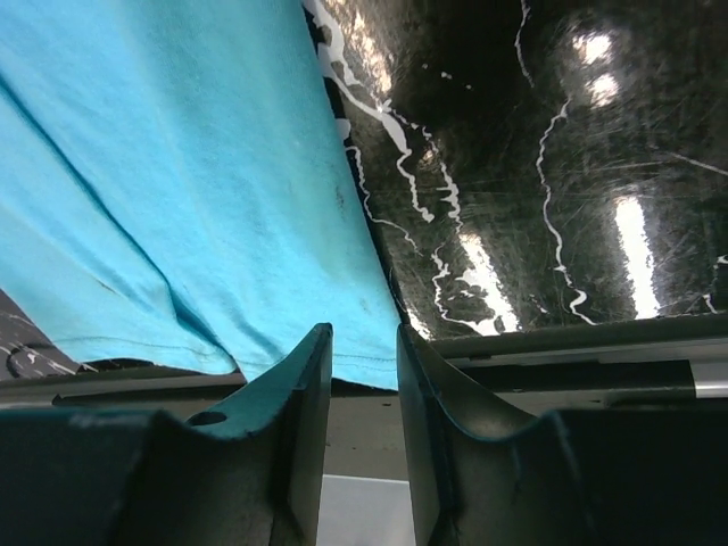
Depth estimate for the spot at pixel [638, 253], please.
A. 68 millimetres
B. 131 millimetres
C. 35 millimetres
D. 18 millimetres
B. 131 millimetres
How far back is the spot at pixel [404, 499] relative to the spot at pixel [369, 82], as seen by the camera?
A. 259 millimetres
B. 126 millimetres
A. 259 millimetres
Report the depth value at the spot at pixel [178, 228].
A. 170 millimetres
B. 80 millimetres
A. 170 millimetres
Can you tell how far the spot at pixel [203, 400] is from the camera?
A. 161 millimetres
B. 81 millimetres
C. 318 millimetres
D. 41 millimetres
C. 318 millimetres
